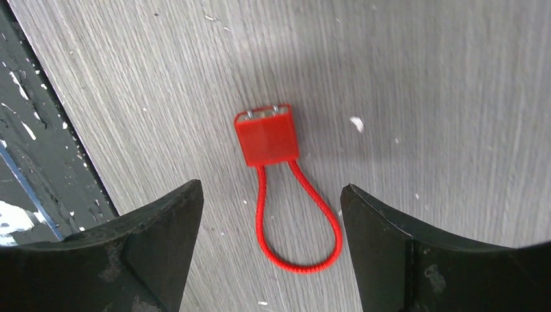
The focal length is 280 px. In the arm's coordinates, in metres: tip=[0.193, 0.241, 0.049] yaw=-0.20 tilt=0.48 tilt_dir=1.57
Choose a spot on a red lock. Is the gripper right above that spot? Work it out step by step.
Red lock: pixel (267, 135)
Spot straight below the gripper: (275, 169)
Error right in the picture ≈ -0.005 m
Error up in the picture ≈ 0.021 m
Picture right, in the arm's axes = (cos(yaw), sin(yaw)) = (cos(-0.20), sin(-0.20)) = (0.980, -0.199)
Picture up, in the arm's axes = (-sin(yaw), cos(yaw)) = (0.199, 0.980)
Move = error right × picture right + error up × picture up = -0.005 × (0.980, -0.199) + 0.021 × (0.199, 0.980) = (-0.001, 0.022) m
New position = tip + move = (0.193, 0.241) + (-0.001, 0.022) = (0.192, 0.263) m
Distance to move = √((-0.001)² + 0.022²) = 0.022 m
Lined up (within 0.02 m)? 0.022 ≥ 0.02, so no
